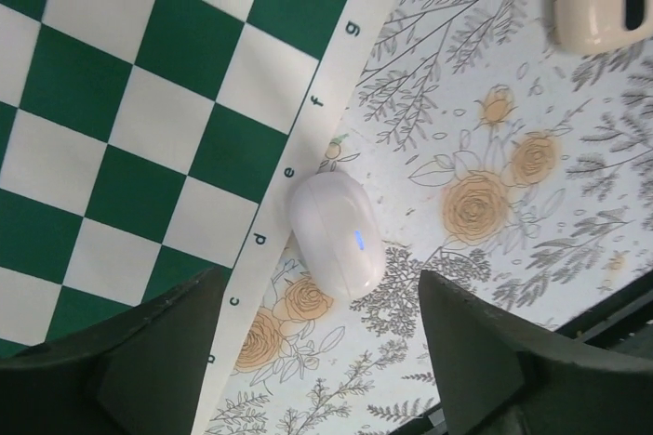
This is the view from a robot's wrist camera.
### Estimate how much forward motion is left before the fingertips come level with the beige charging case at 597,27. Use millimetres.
approximately 109 mm

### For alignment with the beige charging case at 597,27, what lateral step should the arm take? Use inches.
right: 5.1 in

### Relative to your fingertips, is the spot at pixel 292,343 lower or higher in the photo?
lower

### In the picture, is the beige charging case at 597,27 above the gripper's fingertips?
yes

